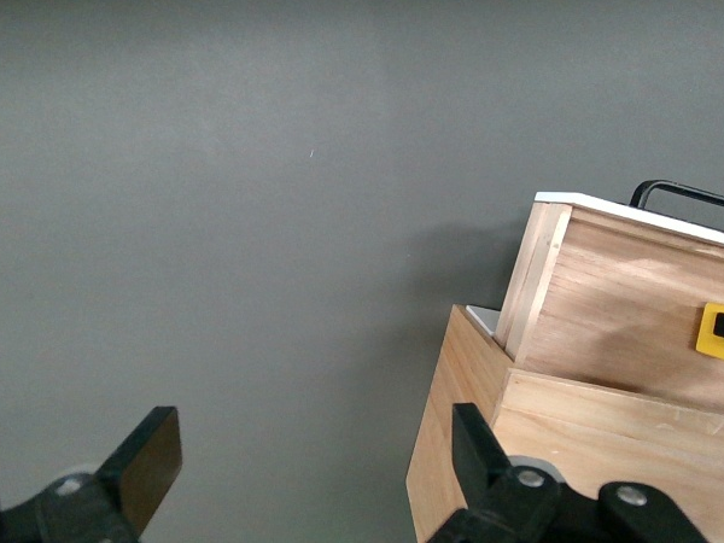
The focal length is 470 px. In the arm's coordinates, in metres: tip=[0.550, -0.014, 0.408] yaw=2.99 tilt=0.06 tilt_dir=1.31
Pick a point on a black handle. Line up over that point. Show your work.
Black handle: pixel (642, 192)
Spot straight below the gripper: (341, 258)
Error right in the image: about 0.270 m
Error up in the image: about 0.078 m
Image right, in the arm's axes = (cos(yaw), sin(yaw)) = (cos(2.99), sin(2.99)) = (-0.989, 0.151)
Image up, in the arm's axes = (-sin(yaw), cos(yaw)) = (-0.151, -0.989)
Move = error right * image right + error up * image up = 0.270 * (-0.989, 0.151) + 0.078 * (-0.151, -0.989) = (-0.279, -0.036) m
Goal = tip + move = (0.550, -0.014) + (-0.279, -0.036) = (0.271, -0.050) m
Distance to move = sqrt((-0.279)^2 + (-0.036)^2) = 0.281 m
Already lined up (within 0.02 m)? 0.281 >= 0.02, so no
